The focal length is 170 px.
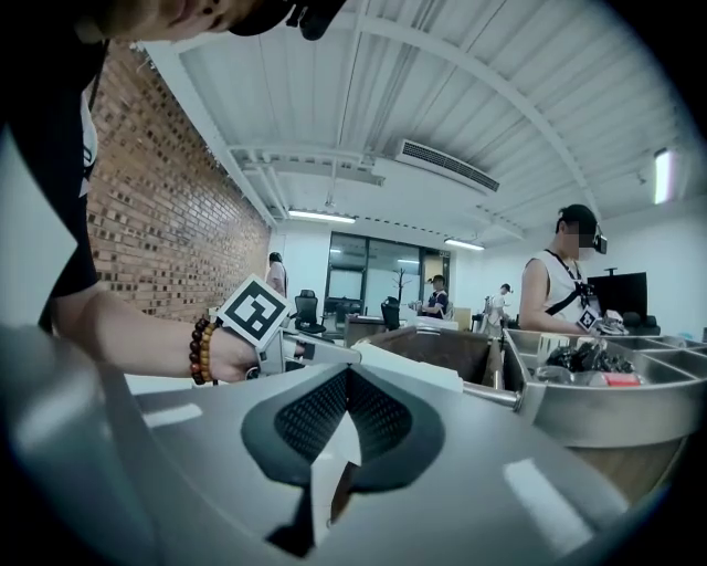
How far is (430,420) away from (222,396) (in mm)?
96

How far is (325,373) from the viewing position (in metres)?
0.095

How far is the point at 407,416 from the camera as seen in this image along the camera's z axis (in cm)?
5.9

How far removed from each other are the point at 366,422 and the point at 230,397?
0.079m

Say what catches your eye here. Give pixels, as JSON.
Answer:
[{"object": "cloth", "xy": [390, 359]}]

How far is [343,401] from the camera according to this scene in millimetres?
97

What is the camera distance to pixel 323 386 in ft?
0.276

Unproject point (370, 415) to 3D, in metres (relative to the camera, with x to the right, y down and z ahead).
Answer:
(0.010, 0.084, 0.081)

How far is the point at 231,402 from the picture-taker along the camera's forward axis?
0.182 ft

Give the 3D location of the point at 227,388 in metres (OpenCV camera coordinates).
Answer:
(-0.066, 0.060, 0.064)

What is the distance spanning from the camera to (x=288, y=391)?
0.072m

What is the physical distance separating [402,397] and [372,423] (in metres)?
0.031

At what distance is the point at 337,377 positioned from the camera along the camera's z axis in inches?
3.77

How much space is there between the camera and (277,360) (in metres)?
0.209
